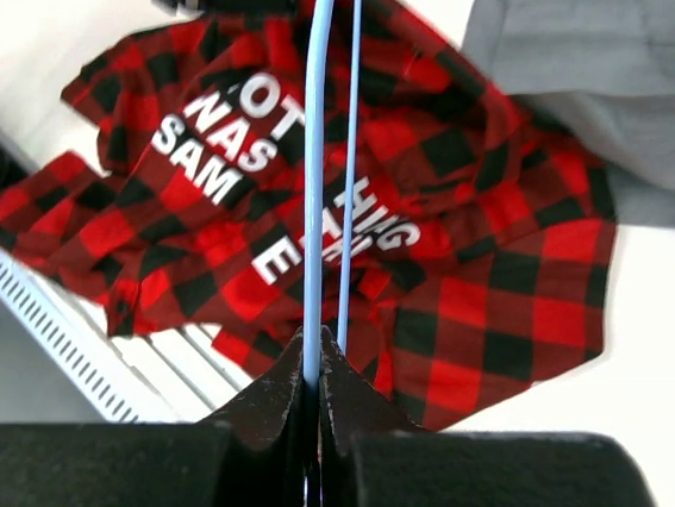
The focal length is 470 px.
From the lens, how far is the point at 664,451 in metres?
0.362

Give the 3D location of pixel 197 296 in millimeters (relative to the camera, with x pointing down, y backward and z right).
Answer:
(37, -390, -119)

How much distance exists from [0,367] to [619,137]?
59.5cm

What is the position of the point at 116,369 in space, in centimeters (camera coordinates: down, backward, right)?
(11.6, -45.2, -22.0)

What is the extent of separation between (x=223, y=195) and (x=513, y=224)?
0.258 meters

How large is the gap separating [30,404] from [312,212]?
0.497 metres

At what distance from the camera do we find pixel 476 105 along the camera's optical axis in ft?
1.312

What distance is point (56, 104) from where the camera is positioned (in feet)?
1.774

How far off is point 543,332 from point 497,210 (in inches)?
4.32

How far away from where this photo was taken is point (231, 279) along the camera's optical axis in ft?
1.267

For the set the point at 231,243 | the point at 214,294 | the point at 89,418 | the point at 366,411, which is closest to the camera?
the point at 366,411

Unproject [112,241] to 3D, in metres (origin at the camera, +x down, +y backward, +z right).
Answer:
(-0.011, -0.405, -0.199)

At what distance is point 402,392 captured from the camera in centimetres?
38.6

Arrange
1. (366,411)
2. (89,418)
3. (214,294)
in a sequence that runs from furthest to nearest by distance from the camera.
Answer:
(89,418) → (214,294) → (366,411)

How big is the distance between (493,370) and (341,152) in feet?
0.748

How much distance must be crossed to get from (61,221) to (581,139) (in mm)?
459

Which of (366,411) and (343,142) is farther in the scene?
(343,142)

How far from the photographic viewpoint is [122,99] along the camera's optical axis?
48.6 centimetres

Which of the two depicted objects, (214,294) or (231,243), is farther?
(231,243)

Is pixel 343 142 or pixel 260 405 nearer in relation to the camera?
pixel 260 405

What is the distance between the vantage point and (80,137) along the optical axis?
20.63 inches

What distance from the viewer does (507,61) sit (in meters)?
0.444

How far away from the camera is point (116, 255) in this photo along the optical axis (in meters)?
0.417
